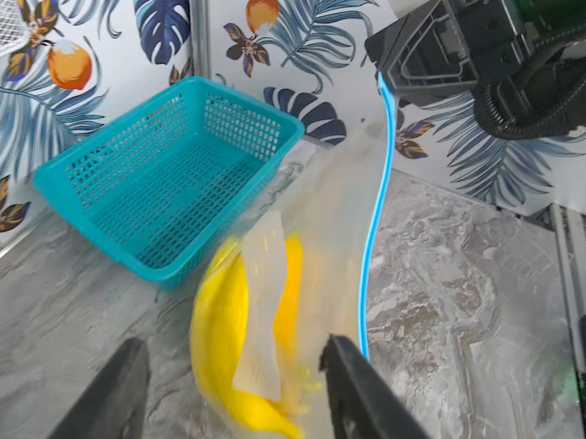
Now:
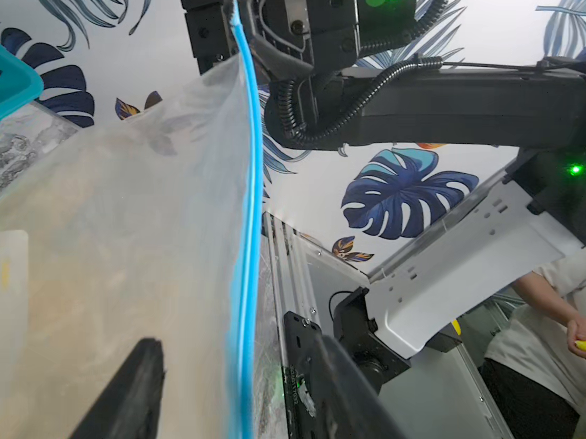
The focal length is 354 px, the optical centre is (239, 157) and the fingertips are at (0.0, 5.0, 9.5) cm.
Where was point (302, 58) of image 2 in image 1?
[461, 79]
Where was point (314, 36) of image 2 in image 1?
[475, 57]
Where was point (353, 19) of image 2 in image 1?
[510, 34]
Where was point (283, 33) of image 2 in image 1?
[437, 68]
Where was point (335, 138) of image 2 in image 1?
[557, 124]
